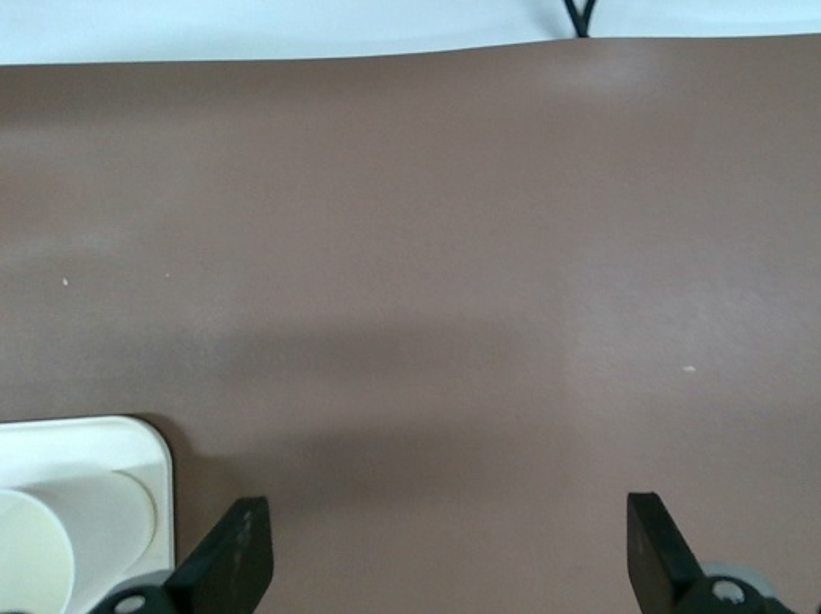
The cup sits 0.222 metres from the gripper's fingertips.
